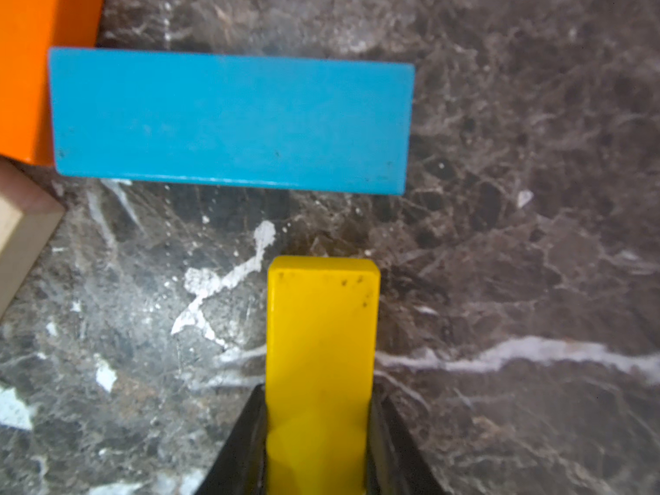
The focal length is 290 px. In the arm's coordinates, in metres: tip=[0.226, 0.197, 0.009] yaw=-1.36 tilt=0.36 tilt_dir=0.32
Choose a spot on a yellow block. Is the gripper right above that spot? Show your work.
Yellow block: pixel (322, 325)
Where the gripper would land: (318, 401)
Gap right in the picture: about 0.002 m
Gap up in the picture: about 0.029 m
Picture right, in the arm's axes = (cos(yaw), sin(yaw)) = (cos(-1.36), sin(-1.36)) = (0.209, -0.978)
Picture up, in the arm's axes = (-sin(yaw), cos(yaw)) = (0.978, 0.209)
Move = gap right * picture right + gap up * picture up = 0.002 * (0.209, -0.978) + 0.029 * (0.978, 0.209) = (0.029, 0.004) m
New position = tip + move = (0.226, 0.197) + (0.029, 0.004) = (0.255, 0.201) m
Distance to move = sqrt(0.029^2 + 0.004^2) = 0.029 m
Lined up (within 0.02 m)? 0.029 >= 0.02, so no
